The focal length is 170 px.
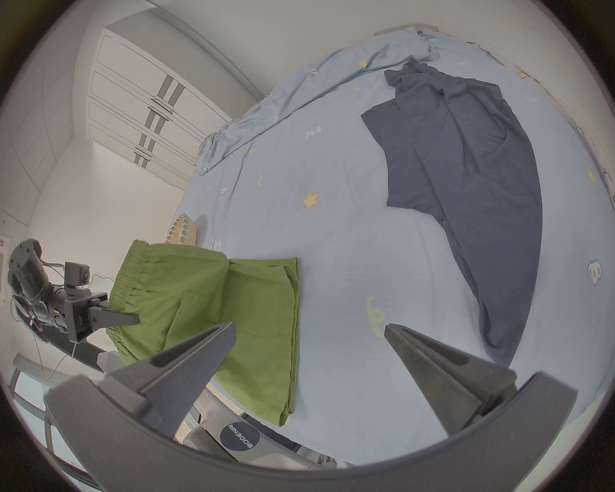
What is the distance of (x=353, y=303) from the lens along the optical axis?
21.3 cm

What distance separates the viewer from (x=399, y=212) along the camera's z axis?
8.61 inches

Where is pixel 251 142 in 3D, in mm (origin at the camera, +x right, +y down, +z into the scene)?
(-246, -457, 638)

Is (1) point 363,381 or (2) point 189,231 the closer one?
(1) point 363,381

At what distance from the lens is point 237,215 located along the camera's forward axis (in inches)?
18.15

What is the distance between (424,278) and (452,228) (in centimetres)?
7.0

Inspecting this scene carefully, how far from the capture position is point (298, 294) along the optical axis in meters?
0.258

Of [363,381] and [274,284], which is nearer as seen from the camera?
[363,381]

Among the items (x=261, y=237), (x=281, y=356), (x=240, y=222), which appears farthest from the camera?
(x=240, y=222)

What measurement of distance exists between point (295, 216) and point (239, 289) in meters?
0.190

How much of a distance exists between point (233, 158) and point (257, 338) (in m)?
0.749

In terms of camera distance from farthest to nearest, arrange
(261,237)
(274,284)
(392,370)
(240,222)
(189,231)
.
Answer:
(189,231)
(240,222)
(261,237)
(274,284)
(392,370)

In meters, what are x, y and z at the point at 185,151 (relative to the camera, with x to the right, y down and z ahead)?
(-1.266, -0.997, 1.342)

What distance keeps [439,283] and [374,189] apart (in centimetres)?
17.0

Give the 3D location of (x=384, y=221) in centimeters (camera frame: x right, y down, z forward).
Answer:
(11.3, -3.7, 22.7)

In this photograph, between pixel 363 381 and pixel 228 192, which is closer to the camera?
pixel 363 381

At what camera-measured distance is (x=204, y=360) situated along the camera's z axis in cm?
5.8

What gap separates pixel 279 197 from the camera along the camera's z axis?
377mm

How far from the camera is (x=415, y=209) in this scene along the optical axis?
0.204m

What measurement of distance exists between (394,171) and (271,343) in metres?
0.347

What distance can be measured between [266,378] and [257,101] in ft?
6.491

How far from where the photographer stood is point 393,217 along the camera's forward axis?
22.1cm

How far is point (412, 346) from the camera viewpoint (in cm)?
6.3
